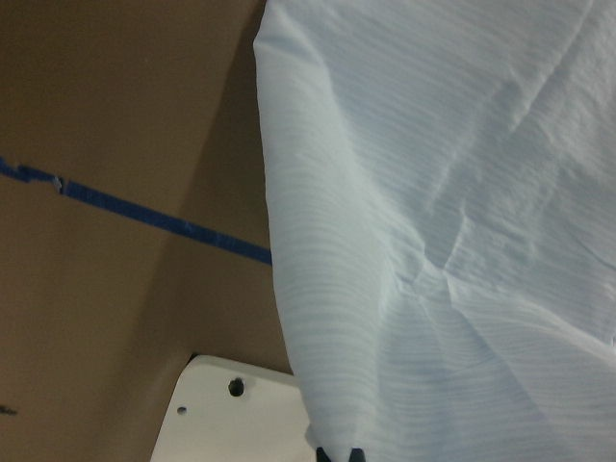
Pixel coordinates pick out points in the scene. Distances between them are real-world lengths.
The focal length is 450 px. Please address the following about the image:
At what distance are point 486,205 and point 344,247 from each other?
152 millimetres

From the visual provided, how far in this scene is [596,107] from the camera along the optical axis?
12.22 inches

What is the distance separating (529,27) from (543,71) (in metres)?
0.030

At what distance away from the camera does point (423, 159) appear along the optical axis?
0.985 feet

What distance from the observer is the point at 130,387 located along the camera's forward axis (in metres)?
0.318

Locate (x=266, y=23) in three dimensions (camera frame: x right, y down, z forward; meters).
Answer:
(-0.025, -0.126, 0.267)

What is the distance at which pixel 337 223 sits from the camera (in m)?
0.216

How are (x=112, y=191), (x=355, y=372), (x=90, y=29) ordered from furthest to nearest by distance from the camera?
(x=112, y=191) > (x=90, y=29) > (x=355, y=372)

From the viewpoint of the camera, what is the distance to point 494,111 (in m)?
0.299

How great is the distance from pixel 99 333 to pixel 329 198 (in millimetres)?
192

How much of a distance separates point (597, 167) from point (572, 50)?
0.085 metres

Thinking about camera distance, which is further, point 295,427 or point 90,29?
point 295,427

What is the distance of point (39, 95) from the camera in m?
0.264

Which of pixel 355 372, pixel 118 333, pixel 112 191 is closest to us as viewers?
pixel 355 372

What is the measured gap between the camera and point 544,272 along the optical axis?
1.094 feet

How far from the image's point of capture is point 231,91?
0.277 meters

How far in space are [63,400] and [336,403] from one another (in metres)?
0.246

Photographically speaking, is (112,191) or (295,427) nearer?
(112,191)

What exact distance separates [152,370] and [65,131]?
16.9 centimetres

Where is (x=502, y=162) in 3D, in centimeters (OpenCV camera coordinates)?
(13.4, -4.9, 30.8)

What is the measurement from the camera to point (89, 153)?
0.276m

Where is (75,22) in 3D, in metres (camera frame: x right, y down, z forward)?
(-0.134, -0.121, 0.256)

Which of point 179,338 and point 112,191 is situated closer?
point 112,191
